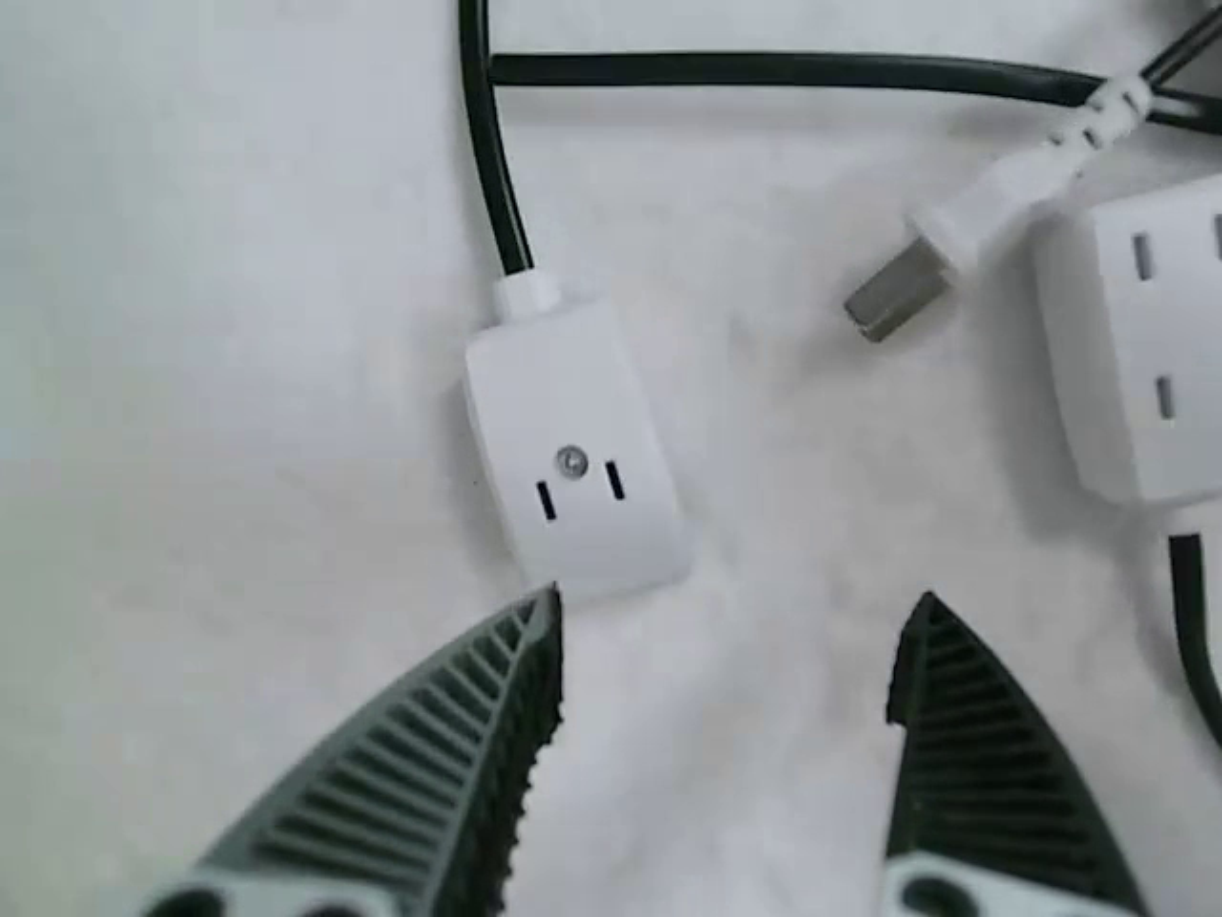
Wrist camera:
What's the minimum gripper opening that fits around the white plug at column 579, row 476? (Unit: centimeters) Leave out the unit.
3
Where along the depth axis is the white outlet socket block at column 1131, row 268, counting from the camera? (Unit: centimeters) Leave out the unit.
13
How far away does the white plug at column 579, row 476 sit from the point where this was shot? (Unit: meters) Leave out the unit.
0.15
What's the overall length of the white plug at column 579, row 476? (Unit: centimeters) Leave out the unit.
6
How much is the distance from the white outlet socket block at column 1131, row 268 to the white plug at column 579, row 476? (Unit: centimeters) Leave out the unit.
9
